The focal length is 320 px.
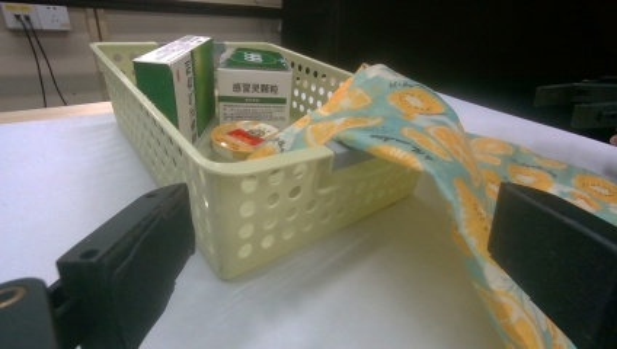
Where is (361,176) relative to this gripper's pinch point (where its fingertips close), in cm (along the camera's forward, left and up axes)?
(10.1, -2.6, 0.6)

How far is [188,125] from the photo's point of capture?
11.33 inches

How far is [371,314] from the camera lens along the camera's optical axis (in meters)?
0.182

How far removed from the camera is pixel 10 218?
209mm

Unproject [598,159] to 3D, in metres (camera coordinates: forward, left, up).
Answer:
(0.437, -0.405, 0.022)

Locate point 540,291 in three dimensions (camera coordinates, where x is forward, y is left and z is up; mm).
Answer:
(75, -56, -28)

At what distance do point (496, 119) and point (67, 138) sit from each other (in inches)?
23.33

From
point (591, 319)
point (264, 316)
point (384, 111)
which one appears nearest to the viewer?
point (591, 319)

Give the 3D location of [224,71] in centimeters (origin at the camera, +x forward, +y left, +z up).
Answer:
(31.3, 8.3, 10.2)

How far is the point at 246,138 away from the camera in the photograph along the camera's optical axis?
0.300 meters

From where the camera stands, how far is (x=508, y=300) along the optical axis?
131 mm

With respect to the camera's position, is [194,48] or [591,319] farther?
[194,48]

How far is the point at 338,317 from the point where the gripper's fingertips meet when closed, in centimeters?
9.8

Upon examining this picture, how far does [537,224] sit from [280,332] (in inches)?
5.33

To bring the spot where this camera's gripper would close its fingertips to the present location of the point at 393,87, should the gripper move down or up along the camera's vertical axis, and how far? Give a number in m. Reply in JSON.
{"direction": "up", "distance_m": 0.068}

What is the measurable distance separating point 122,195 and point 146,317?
210 millimetres

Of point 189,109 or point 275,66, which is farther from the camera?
point 275,66

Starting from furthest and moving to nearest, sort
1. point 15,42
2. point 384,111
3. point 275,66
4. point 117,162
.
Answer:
point 15,42 > point 275,66 > point 117,162 > point 384,111

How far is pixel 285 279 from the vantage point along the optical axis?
19.5 cm

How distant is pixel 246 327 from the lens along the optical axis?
0.166m

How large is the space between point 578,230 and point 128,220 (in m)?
0.095

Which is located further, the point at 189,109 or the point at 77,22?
the point at 77,22

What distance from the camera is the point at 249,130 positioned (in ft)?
1.039

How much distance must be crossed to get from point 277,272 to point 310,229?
0.036m

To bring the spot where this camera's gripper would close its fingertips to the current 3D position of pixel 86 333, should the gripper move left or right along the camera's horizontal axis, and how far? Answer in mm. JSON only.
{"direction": "left", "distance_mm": 50}

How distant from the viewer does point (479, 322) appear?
0.186m

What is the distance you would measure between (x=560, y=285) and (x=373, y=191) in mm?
171
